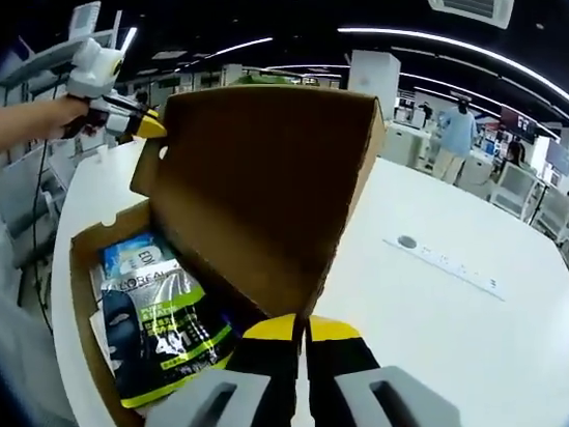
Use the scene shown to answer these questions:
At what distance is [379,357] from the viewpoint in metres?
0.19

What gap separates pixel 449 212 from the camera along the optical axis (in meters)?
0.49

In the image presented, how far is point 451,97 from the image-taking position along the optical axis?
4.24 m

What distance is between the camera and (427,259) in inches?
13.05

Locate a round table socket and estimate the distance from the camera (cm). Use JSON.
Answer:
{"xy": [406, 240], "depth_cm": 38.0}

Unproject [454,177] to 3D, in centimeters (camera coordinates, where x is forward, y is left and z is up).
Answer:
(202.0, -202.3, 45.4)

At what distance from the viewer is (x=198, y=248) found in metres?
0.21

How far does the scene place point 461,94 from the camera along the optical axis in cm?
394.2

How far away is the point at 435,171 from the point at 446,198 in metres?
2.08

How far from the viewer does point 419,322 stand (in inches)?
8.76

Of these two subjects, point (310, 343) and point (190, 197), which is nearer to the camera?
point (310, 343)

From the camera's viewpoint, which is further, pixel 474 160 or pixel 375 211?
pixel 474 160

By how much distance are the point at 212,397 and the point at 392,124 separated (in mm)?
3495

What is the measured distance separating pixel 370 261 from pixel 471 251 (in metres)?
0.27

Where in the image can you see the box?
[82,317]

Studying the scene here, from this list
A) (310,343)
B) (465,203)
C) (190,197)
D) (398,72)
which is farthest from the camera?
(398,72)

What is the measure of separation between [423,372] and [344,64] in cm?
647.5

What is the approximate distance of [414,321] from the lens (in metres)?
0.23

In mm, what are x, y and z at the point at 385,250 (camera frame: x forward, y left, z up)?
(356, -178, -65)

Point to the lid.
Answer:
(269, 182)
